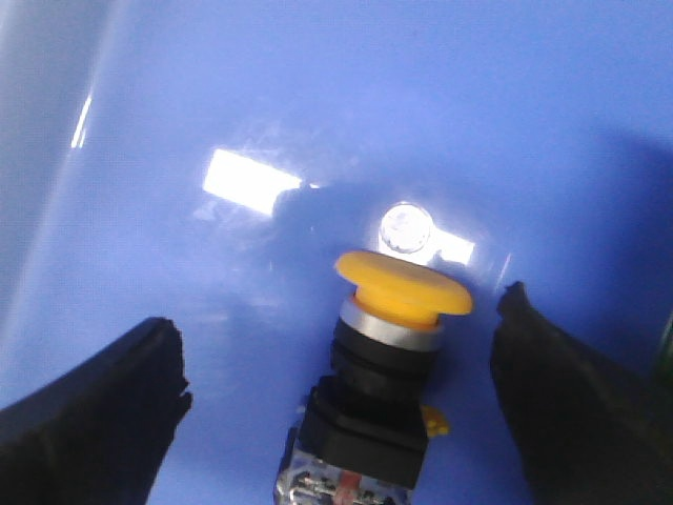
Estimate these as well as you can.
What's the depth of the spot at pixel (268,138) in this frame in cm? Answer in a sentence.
The spot at pixel (268,138) sits about 16.3 centimetres away.
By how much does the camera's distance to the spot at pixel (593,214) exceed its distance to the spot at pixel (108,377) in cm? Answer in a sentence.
Depth difference is 7.9 centimetres.
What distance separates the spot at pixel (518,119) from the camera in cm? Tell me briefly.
16.1 centimetres from the camera.
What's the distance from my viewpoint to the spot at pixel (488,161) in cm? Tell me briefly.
16.2 centimetres, roughly.
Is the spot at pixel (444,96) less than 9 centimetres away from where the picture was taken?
No.
